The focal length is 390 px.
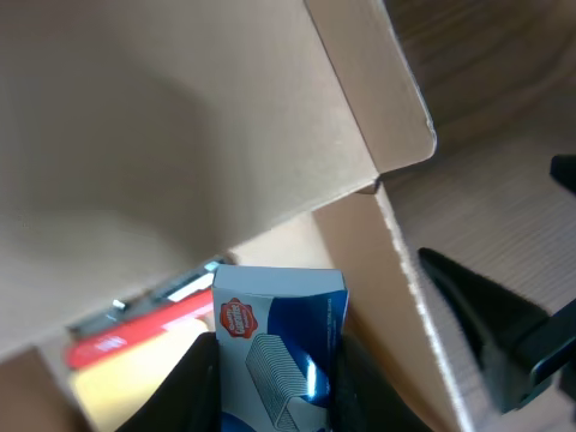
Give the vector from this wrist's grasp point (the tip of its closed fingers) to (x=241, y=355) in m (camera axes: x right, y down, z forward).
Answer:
(-0.006, -0.004, -0.011)

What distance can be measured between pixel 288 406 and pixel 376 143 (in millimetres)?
101

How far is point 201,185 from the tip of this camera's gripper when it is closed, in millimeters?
71

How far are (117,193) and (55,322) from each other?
0.050 metres

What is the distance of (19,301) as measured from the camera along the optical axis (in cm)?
13.0

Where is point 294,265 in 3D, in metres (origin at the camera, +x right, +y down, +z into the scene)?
(0.004, 0.032, 0.251)

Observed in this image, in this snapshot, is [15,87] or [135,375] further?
[135,375]

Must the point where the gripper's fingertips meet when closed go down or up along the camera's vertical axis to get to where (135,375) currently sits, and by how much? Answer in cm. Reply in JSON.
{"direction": "down", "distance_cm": 5.8}

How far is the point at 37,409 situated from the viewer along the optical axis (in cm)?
22.1

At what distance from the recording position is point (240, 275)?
0.088 m

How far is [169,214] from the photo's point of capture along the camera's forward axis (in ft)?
0.459

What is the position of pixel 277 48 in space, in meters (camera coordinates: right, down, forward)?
(-0.004, -0.064, 0.148)

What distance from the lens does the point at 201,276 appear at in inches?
8.82

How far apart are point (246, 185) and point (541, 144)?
0.255 metres

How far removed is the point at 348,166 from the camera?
0.154 m

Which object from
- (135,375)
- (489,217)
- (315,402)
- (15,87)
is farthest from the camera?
(489,217)

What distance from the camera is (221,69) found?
0.143 m

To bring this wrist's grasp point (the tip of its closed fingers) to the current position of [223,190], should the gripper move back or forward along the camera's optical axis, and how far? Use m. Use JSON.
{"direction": "forward", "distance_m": 0.049}

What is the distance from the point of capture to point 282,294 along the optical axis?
0.082 meters

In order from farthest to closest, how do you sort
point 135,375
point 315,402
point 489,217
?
1. point 489,217
2. point 135,375
3. point 315,402

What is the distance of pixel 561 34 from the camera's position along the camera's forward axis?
28.8 centimetres

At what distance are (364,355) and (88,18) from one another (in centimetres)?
14.0

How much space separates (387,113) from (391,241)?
0.054 m

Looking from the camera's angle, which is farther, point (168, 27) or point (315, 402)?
point (168, 27)

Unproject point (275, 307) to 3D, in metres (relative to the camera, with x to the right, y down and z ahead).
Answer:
(-0.003, 0.019, 0.081)

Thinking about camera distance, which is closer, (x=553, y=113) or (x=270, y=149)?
(x=270, y=149)

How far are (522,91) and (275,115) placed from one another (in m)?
0.227
